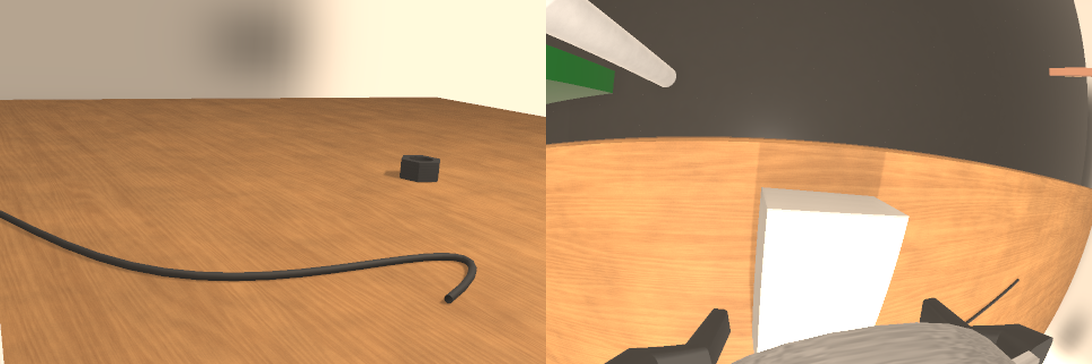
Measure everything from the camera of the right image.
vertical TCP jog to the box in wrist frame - up 1.3 cm
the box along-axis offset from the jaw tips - 3.6 cm
